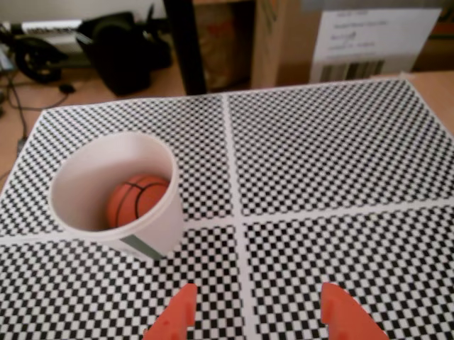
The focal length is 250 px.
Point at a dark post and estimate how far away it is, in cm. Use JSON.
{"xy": [186, 46], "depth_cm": 32.2}
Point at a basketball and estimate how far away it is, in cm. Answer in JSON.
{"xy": [136, 202], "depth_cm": 19.8}
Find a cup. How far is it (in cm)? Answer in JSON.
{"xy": [152, 234], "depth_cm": 18.2}
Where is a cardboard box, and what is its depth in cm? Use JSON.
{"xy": [369, 39], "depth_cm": 50.5}
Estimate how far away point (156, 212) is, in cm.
16.3
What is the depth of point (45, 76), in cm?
128.0
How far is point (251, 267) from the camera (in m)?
0.235
